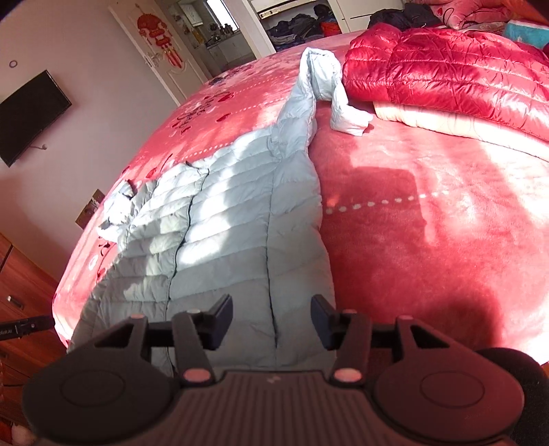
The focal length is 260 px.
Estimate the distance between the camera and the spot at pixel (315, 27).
About 178.4 cm.
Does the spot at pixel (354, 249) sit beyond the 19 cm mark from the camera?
Yes.
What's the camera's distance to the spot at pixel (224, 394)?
About 5.0 cm.
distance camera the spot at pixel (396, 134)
About 35.5 cm.
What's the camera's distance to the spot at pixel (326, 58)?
About 33.4 cm.
